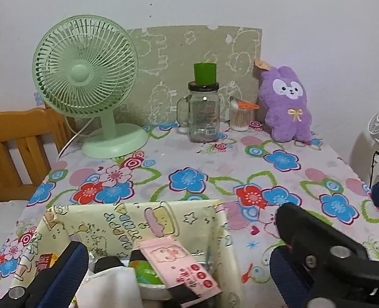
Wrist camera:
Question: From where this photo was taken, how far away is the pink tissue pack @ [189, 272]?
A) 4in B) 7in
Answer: B

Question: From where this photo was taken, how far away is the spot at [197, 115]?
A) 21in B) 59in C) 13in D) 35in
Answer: A

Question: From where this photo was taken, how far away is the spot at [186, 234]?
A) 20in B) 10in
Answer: B

